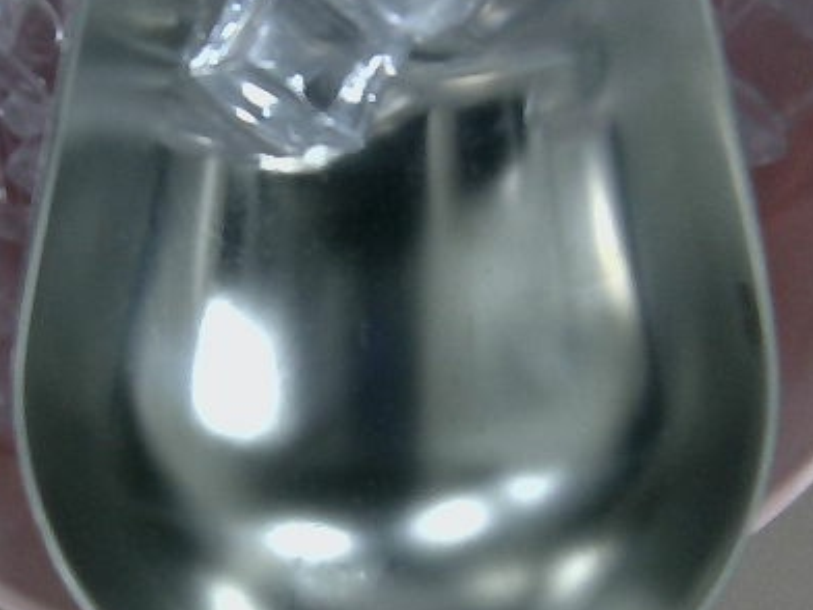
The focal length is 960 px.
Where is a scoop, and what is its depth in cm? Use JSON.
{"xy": [393, 428], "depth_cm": 13.9}
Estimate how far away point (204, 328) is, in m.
0.142
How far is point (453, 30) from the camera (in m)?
0.143
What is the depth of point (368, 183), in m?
0.147
